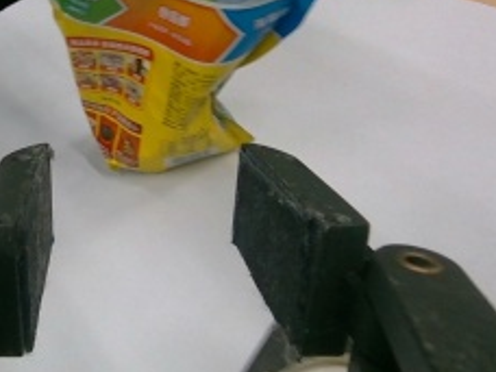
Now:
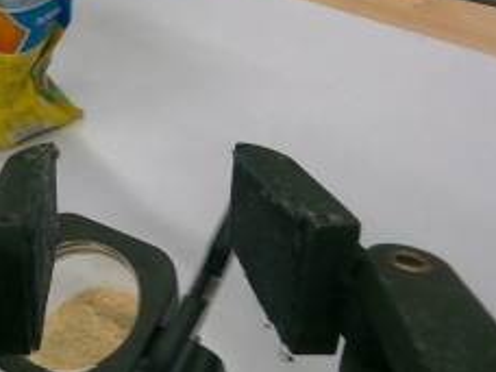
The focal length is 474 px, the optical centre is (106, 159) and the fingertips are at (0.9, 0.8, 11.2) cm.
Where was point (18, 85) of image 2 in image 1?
[199, 102]
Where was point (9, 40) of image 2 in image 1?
[211, 44]
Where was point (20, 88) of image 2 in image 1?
[199, 105]
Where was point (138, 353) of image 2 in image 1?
out of view
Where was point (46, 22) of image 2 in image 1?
[265, 27]
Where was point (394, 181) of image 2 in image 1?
out of view
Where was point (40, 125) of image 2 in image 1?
[205, 151]
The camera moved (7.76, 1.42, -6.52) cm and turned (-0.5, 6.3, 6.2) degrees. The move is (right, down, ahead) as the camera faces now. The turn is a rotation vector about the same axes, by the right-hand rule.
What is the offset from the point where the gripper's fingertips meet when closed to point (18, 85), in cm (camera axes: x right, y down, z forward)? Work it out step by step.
Match in image 1: (199, 102)
Lens distortion: small
Corrected for the turn = (199, 102) rotated by (0.5, -6.3, -6.2) degrees = (139, 92)
Disparity in x = 139 − 18 = 121 px
Pixels from centre = 139 − 106 = 33 px
Depth = (focal length × move right − pixels from centre × move ahead) ÷ disparity = (474 × 7.76 − 33 × (-6.52)) ÷ 121 = (3678.24 − (-215.16)) ÷ 121 = 3893.4 ÷ 121 = 32.2 cm
Right of the camera = (x − centre x) × depth ÷ focal length = (18 − 106) × 32.2 ÷ 474 = -6.0 cm
Down from the camera = (y − centre y) × depth ÷ focal length = (85 − 159) × 32.2 ÷ 474 = -5.0 cm
Offset = (right, down, depth) − fingertips = (-6.0, -5.0, 32.2) − (0.9, 0.8, 11.2) = (-6.9, -5.8, 21.0) cm
Would the fingertips close on that exact spot? no
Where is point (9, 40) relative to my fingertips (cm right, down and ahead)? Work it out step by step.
Match in image 1: (211, 44)
Lens distortion: small
Corrected for the turn = (211, 44) rotated by (0.5, -6.3, -6.2) degrees = (145, 34)
Disparity in x = 145 − 9 = 136 px
Pixels from centre = 145 − 106 = 39 px
Depth = (focal length × move right − pixels from centre × move ahead) ÷ disparity = (474 × 7.76 − 39 × (-6.52)) ÷ 136 = (3678.24 − (-254.28)) ÷ 136 = 3932.52 ÷ 136 = 28.9 cm
Right of the camera = (x − centre x) × depth ÷ focal length = (9 − 106) × 28.9 ÷ 474 = -5.9 cm
Down from the camera = (y − centre y) × depth ÷ focal length = (40 − 159) × 28.9 ÷ 474 = -7.3 cm
Offset = (right, down, depth) − fingertips = (-5.9, -7.3, 28.9) − (0.9, 0.8, 11.2) = (-6.8, -8.1, 17.7) cm
Would the fingertips close on that exact spot? no
